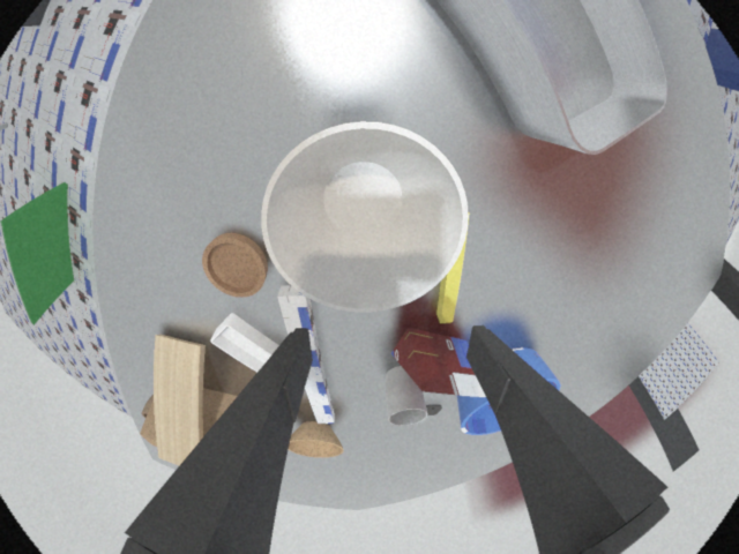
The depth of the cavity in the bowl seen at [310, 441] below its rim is 28 mm.
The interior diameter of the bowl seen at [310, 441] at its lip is 77 mm.
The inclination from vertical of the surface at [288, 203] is 24°.
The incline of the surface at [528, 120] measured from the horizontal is 90°.
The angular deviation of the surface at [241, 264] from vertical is 90°.
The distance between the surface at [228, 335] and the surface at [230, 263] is 85 mm.
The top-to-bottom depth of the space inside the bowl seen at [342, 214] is 48 mm.
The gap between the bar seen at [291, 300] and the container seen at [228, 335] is 11 mm.
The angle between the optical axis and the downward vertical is 34°.
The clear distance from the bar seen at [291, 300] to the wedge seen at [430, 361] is 68 mm.
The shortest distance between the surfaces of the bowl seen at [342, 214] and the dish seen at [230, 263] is 44 mm.
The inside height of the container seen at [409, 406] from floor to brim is 45 mm.
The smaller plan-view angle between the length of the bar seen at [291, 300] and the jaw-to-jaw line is 90°.
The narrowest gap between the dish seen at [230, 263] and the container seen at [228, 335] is 28 mm.
